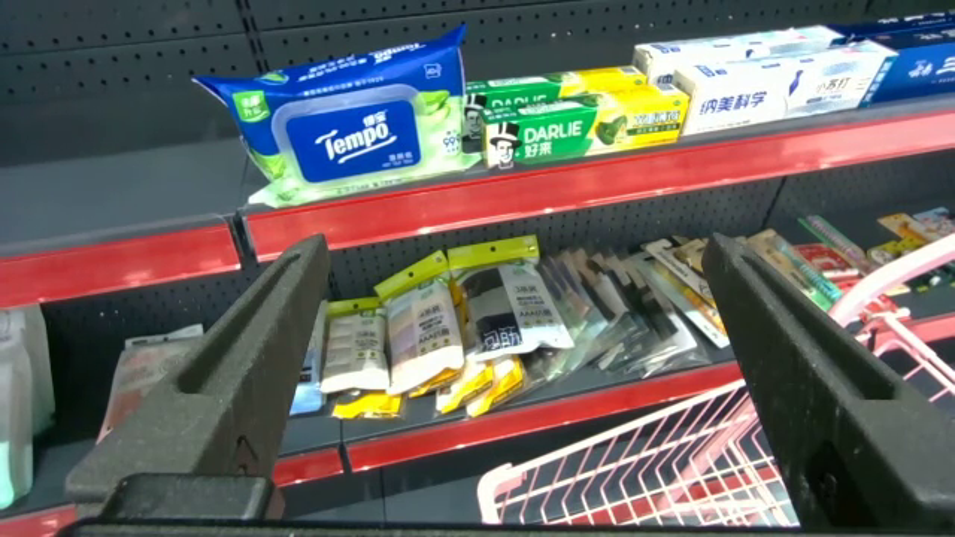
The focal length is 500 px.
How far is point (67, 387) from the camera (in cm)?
77.1
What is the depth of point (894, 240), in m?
1.000
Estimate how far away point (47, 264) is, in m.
0.378
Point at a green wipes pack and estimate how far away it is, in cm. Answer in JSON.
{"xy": [349, 120], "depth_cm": 35.7}
